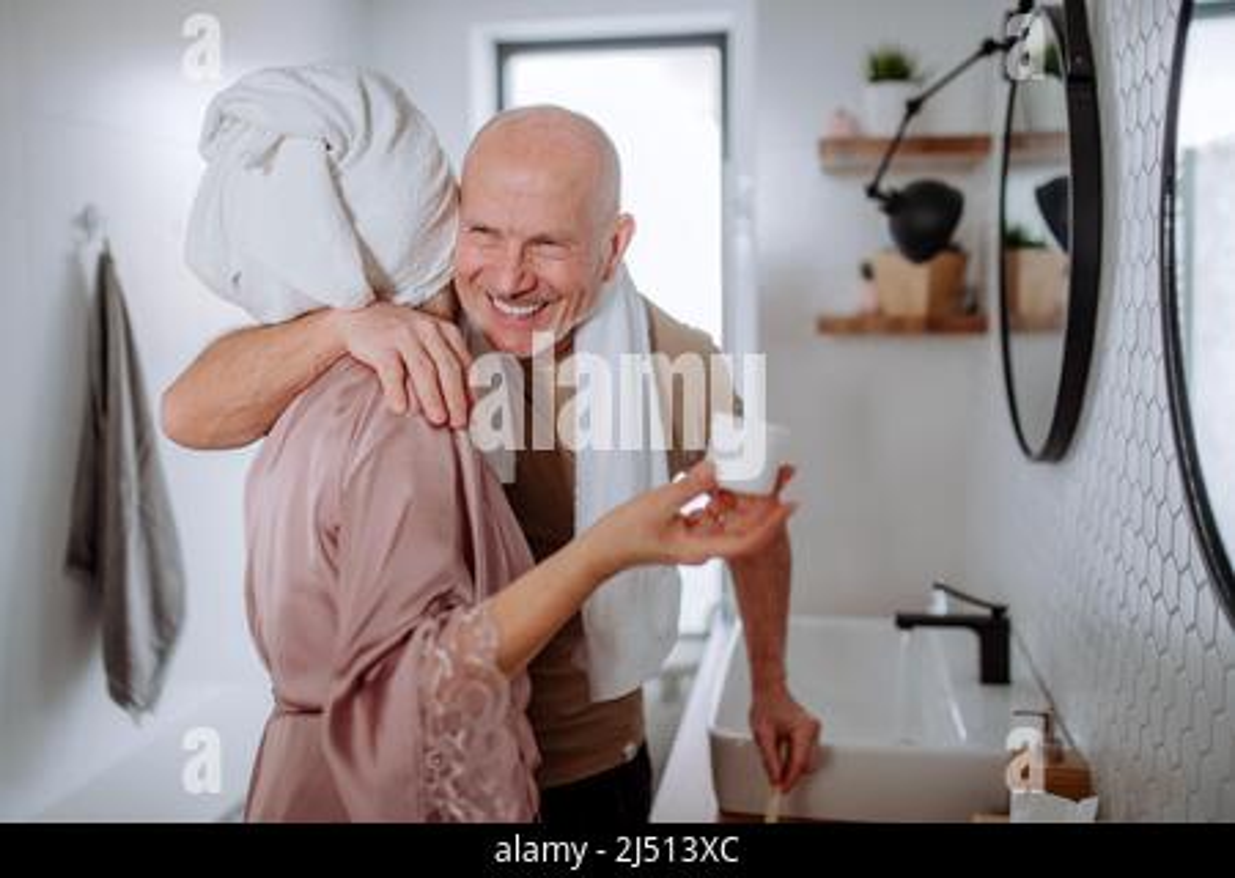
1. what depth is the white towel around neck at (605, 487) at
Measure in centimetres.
roughly 204.3 centimetres
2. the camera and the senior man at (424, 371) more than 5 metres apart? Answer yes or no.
no
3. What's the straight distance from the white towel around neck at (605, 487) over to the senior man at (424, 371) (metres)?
roughly 0.271 metres
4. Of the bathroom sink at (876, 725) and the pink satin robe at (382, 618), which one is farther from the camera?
the bathroom sink
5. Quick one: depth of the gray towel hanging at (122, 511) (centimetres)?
roughly 235.8 centimetres
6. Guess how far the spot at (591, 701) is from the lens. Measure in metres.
roughly 2.095 metres
